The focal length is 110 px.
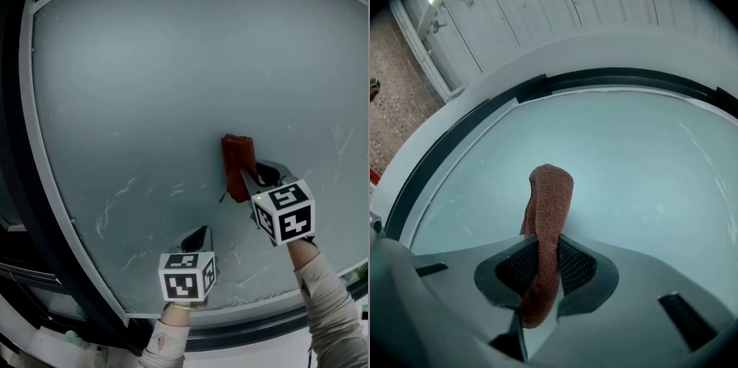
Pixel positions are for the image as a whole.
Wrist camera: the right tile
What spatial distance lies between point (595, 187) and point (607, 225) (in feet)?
0.18

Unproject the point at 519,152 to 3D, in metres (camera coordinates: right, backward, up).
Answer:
(-0.084, -0.249, 0.078)

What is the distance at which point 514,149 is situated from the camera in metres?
0.26

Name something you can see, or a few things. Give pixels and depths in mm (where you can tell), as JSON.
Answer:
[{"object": "glass", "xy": [644, 166]}, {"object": "cloth", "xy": [548, 215], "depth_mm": 98}]

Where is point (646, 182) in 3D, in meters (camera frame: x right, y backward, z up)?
(0.130, -0.127, 0.002)

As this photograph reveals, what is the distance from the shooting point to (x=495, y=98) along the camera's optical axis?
44.9cm

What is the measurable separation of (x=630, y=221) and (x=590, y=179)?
7.7cm

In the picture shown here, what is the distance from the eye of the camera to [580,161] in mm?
179

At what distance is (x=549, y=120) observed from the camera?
306 millimetres

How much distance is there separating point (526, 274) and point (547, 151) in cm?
20.5

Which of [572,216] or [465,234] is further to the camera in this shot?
[465,234]

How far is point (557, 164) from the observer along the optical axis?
0.19m

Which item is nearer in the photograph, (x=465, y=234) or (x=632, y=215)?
(x=632, y=215)

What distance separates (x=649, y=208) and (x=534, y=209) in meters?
0.14

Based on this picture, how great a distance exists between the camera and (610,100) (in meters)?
0.29

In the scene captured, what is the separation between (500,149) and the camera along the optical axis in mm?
288

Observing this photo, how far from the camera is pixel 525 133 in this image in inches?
11.78

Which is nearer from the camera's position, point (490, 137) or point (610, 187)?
point (610, 187)
